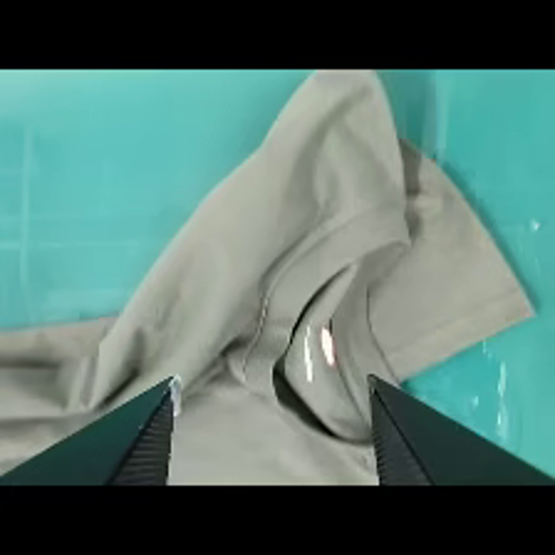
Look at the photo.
Need the farther of point (x=432, y=338) and point (x=105, y=303) from the camera.
point (x=105, y=303)
How much distance separates the camera from point (x=177, y=437)?
approx. 414 mm
please estimate depth for point (x=159, y=224)
approx. 427 mm
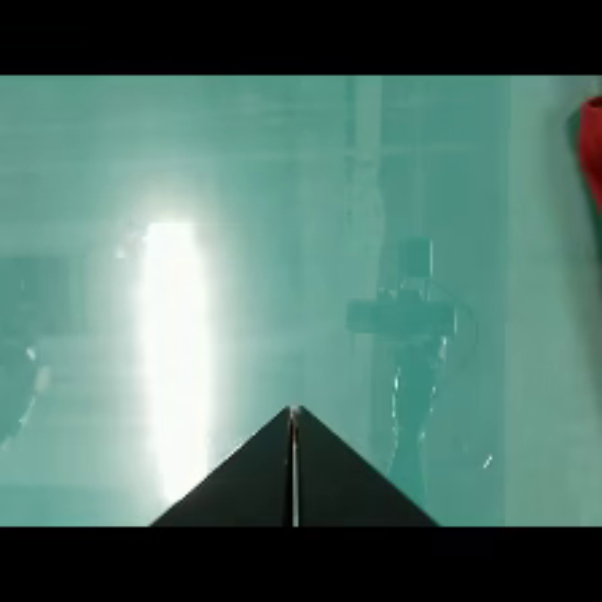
Need the farther of point (x=278, y=495) and point (x=323, y=458) from the camera.
point (x=323, y=458)
How much distance separates the camera from point (x=315, y=450)?
approx. 142 mm
please estimate depth for point (x=334, y=503)
approx. 121 mm
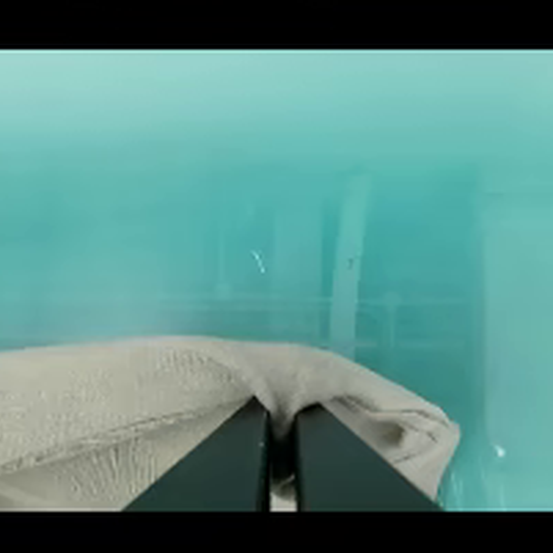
Need the farther of point (x=348, y=436) and point (x=323, y=493) from the camera.
point (x=348, y=436)
How much distance separates the camera from point (x=193, y=488)?
approx. 109 mm
please estimate depth for point (x=317, y=427)
approx. 142 mm
